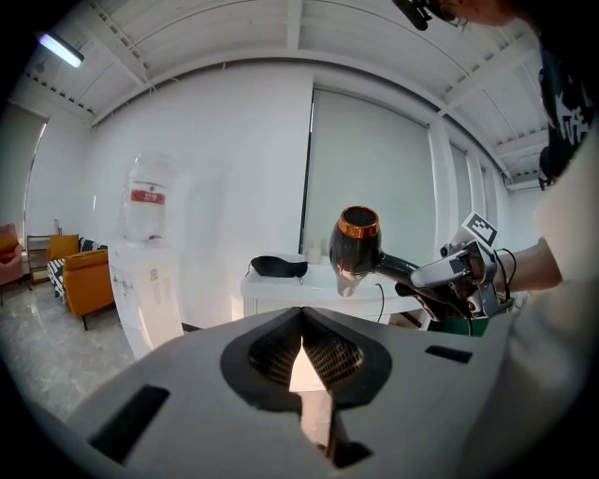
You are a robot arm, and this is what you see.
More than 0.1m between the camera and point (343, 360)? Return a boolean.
false
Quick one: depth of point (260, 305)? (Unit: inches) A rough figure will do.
It's 19in away.
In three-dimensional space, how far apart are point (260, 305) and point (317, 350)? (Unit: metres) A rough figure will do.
0.45m
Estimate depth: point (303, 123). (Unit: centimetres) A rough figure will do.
Estimated at 95cm.
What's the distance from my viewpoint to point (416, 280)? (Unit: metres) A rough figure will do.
0.15m or so.
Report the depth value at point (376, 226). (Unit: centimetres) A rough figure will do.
I'd say 18cm.
